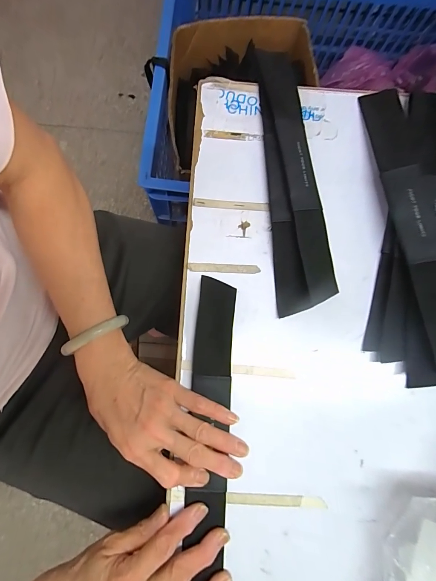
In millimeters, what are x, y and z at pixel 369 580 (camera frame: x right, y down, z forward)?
(135, 261, 301)

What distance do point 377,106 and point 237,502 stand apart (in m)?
0.449

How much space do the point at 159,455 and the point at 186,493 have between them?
0.185ft

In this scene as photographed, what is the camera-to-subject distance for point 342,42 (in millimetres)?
928

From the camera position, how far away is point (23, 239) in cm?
25.5

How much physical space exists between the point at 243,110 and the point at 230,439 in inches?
14.27

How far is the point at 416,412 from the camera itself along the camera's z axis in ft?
1.081

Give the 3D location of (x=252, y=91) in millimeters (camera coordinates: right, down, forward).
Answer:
(39, -240, 369)

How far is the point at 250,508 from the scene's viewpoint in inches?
11.95

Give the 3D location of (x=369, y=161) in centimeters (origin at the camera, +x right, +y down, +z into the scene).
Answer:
(16.7, -14.5, 35.7)

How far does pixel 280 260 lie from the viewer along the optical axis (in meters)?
0.342

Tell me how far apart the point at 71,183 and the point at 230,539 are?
353mm

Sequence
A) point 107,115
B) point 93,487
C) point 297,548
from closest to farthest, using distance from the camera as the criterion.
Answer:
point 297,548, point 93,487, point 107,115

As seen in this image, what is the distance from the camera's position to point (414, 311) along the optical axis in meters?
0.331

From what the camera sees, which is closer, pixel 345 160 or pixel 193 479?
pixel 193 479

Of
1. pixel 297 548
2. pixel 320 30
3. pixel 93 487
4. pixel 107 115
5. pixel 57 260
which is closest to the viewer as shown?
pixel 57 260

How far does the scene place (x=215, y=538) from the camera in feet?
0.935

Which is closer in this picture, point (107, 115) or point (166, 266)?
point (166, 266)

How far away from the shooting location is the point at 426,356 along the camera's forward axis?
0.324 metres

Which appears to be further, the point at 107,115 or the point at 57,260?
the point at 107,115

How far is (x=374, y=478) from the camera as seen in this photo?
12.46 inches

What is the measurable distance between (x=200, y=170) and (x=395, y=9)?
2.949ft

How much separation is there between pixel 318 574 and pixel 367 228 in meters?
0.340
